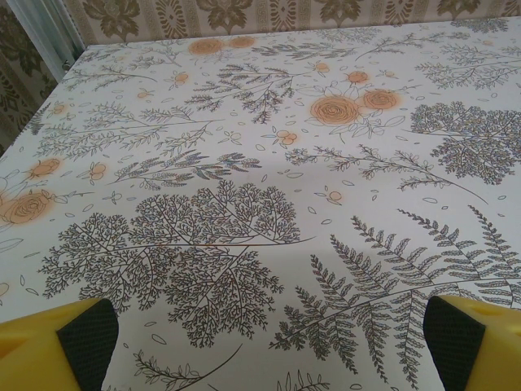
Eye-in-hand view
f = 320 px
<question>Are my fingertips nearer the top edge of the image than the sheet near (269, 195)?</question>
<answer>No.</answer>
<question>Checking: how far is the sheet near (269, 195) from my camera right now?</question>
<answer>212 millimeters or so.</answer>
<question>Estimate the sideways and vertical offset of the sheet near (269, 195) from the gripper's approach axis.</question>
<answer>Go 2 millimeters to the right and 21 millimeters down.</answer>
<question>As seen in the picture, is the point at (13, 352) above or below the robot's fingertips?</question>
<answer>In the picture, the point at (13, 352) is below the robot's fingertips.</answer>
